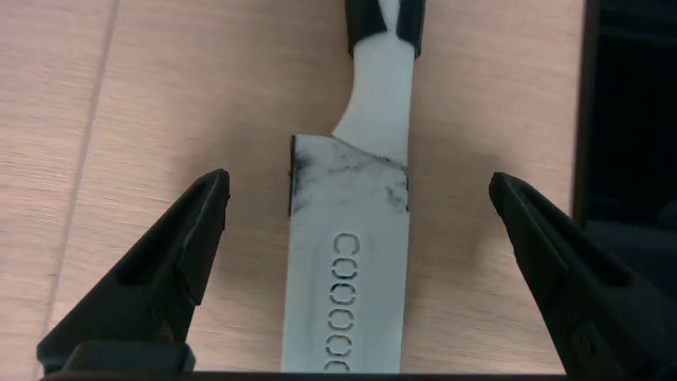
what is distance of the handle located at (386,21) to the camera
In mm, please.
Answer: 137 mm
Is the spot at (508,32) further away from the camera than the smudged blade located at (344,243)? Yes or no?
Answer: yes
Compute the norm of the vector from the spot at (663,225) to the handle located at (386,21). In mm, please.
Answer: 156 mm
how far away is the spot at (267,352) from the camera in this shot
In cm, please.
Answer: 14.1 cm
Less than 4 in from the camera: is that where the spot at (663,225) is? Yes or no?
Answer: no
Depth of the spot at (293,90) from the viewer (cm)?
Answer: 15.8 cm
